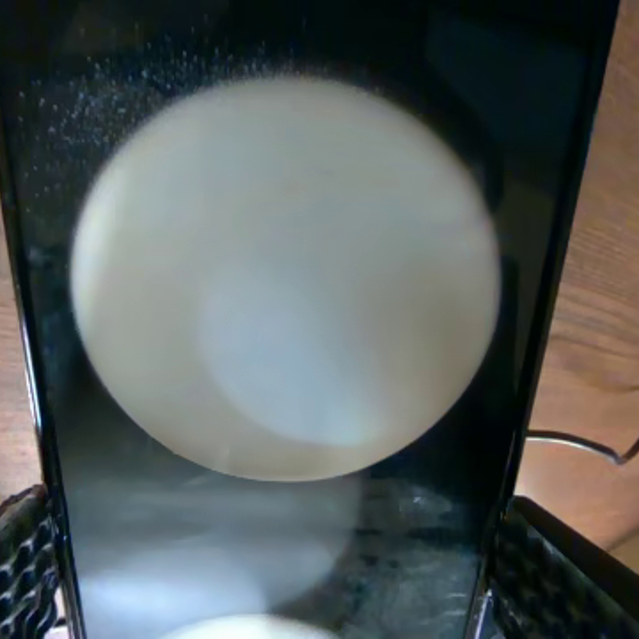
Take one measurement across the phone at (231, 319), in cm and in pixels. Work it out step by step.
True span ≈ 7.1 cm
Opposite edges: (20, 319), (547, 319)
Span in the image = 547 − 20 = 527 px
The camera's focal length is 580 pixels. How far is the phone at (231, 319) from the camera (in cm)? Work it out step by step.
Distance = focal length × true span ÷ span in the image = 580 × 7.1 ÷ 527 = 7.8 cm
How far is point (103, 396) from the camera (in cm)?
8.0
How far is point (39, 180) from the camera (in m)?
0.070
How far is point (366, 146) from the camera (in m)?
0.070
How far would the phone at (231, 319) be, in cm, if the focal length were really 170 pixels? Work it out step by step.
Distance = focal length × true span ÷ span in the image = 170 × 7.1 ÷ 527 = 2.3 cm
